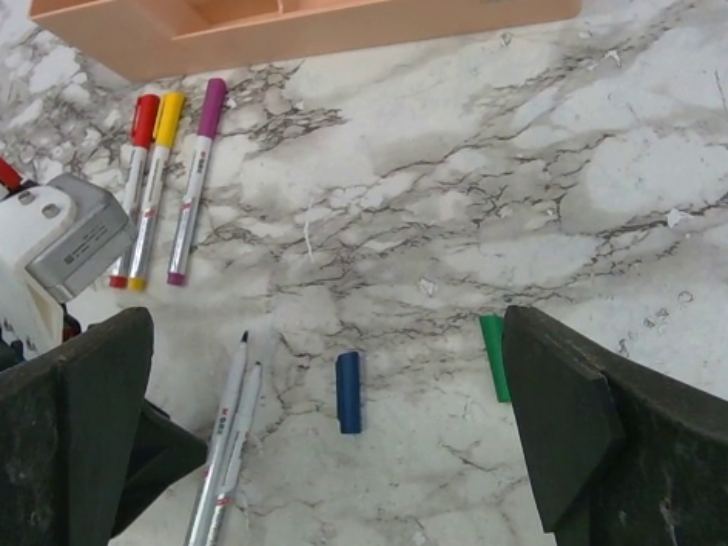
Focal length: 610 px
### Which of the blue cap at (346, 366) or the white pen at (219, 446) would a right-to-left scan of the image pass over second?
the white pen

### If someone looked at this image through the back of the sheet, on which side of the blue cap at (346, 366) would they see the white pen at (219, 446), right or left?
right

